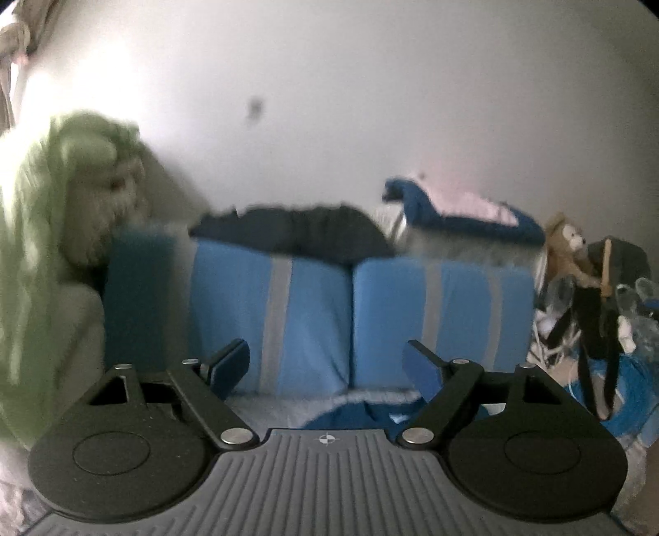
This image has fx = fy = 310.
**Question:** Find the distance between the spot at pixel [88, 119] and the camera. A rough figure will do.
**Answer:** Roughly 42 centimeters.

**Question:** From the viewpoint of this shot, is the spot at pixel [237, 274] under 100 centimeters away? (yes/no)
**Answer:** Yes

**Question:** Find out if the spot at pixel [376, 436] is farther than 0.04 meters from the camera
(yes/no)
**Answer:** Yes

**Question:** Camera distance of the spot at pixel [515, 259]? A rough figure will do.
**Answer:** About 87 centimeters from the camera.

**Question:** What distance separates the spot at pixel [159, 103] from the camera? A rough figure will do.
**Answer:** Approximately 75 centimeters.

